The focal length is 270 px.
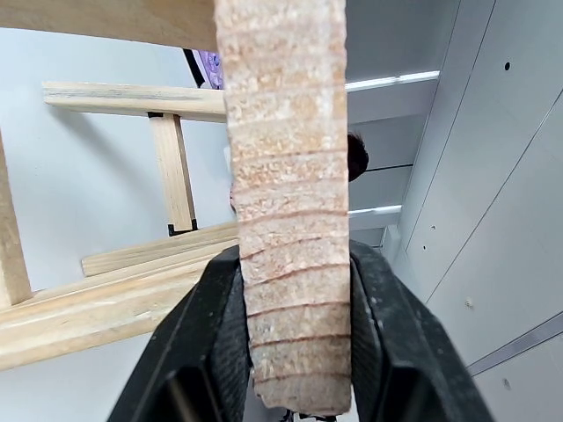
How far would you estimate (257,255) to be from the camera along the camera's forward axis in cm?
7.0

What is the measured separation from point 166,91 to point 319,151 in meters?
0.258

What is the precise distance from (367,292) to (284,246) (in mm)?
23

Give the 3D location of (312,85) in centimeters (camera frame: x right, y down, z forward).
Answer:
(0.6, -3.5, 6.6)

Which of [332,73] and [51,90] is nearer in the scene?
[332,73]

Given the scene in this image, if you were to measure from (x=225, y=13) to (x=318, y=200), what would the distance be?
5.0 cm

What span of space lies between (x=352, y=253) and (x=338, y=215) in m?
0.013

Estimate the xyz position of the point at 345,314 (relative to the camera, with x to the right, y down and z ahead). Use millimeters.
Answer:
(15, 23, 70)

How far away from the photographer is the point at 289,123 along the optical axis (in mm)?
67

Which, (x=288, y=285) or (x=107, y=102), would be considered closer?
(x=288, y=285)

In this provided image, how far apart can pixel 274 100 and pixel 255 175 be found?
0.062 ft

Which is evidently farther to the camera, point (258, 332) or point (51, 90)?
point (51, 90)

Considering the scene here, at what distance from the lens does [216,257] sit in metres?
0.077

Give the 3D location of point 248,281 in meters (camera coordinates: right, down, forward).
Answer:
(-0.011, 0.014, 0.071)

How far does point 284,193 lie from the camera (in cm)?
6.9

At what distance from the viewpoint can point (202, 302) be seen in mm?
62

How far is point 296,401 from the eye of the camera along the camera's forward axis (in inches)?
2.88

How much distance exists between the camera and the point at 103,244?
0.305 metres

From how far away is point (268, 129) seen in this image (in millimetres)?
68

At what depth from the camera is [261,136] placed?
0.222ft
